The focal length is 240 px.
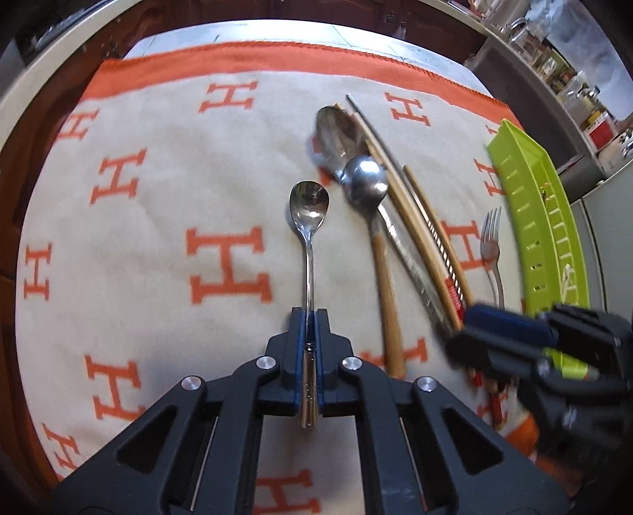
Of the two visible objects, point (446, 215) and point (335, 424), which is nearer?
point (335, 424)

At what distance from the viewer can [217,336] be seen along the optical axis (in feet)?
0.384

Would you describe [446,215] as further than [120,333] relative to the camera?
Yes

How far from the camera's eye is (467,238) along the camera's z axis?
16.7 centimetres

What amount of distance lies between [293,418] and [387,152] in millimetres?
196

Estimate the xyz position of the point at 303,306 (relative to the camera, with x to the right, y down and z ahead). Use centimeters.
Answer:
(-0.4, 3.1, 13.0)

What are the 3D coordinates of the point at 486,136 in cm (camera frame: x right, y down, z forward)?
(22.9, -14.8, 23.2)

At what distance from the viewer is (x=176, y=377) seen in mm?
105

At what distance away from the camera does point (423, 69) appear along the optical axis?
0.846 feet

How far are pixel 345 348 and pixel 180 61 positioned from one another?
31.5cm

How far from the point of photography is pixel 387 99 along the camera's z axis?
0.673 feet

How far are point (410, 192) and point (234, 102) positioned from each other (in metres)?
0.160

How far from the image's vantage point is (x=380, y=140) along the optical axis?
0.594ft

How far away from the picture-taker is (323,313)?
117 millimetres

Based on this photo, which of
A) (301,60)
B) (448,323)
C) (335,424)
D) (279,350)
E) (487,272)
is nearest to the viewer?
(279,350)

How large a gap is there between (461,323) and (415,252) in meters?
0.059

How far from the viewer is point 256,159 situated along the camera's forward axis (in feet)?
0.508

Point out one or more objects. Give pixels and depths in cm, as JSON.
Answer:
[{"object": "small polished steel teaspoon", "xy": [309, 209], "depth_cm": 14.3}]
